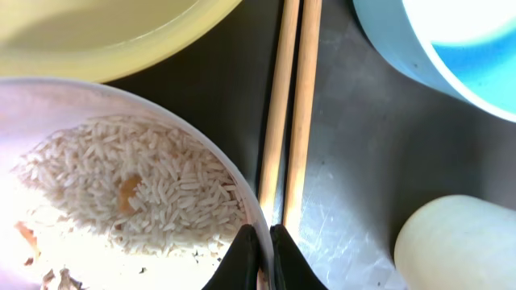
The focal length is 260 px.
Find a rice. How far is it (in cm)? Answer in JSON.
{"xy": [77, 167], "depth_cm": 9.9}
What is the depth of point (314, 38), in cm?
10.2
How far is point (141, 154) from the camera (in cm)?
10.0
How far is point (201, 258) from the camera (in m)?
0.11
